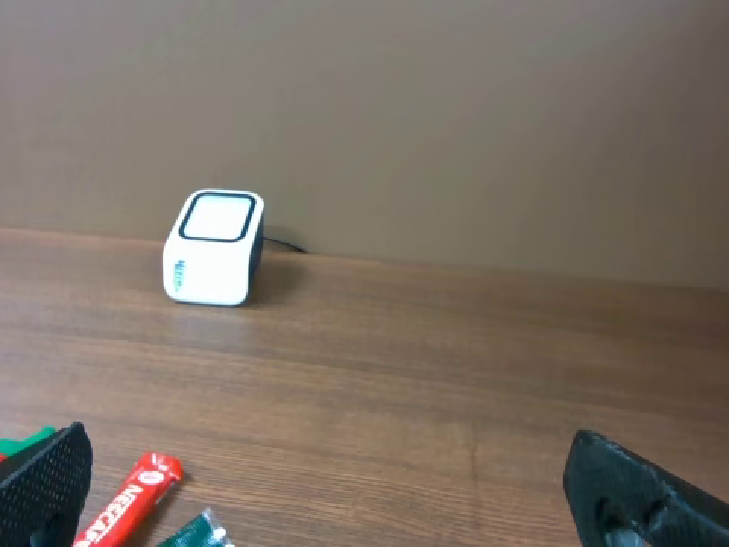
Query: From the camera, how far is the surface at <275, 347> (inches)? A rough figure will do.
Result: 18 inches
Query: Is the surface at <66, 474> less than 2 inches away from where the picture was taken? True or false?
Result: false
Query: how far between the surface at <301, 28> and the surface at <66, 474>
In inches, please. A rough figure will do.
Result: 21 inches
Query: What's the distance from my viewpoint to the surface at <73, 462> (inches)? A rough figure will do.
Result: 3 inches
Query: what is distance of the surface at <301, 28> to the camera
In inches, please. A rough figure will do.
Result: 21 inches
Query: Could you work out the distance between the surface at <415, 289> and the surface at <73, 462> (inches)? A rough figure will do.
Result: 20 inches
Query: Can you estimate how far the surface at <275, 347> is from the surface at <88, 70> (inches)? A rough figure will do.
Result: 16 inches
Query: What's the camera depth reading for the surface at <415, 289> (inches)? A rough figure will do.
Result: 23 inches
